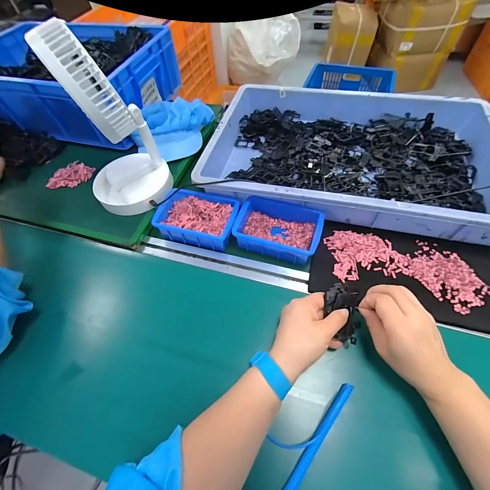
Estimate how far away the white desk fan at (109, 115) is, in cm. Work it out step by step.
Opposite edges: (52, 18), (148, 211)
Actual size ≈ 37.6 cm
Size in the image = √((148 − 52)² + (211 − 18)²) = 216 px
Focal length ≈ 250 px
Distance from the camera = focal length × actual size / size in the image = 250 × 37.6 / 216 = 43.5 cm
